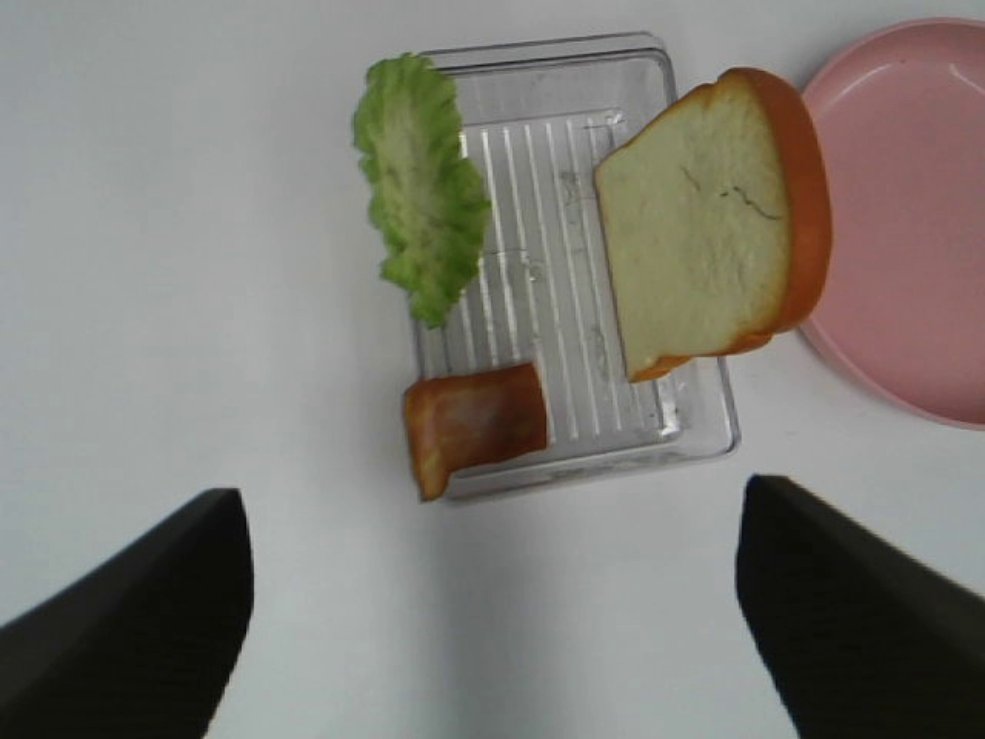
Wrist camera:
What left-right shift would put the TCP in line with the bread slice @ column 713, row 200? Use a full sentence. The lateral shift required before the jaws line up with the bread slice @ column 713, row 200 is 8.7 cm to the right.
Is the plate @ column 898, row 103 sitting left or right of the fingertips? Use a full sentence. The side of the gripper that the plate @ column 898, row 103 is on is the right.
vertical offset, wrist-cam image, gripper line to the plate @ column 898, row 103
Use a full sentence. On the wrist cam picture, the plate @ column 898, row 103 is away from where the fingers aim, vertically, by 4.3 cm up.
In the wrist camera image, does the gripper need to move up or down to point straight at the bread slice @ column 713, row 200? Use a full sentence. In the wrist camera image, pointing straight at the bread slice @ column 713, row 200 requires the gripper to move up.
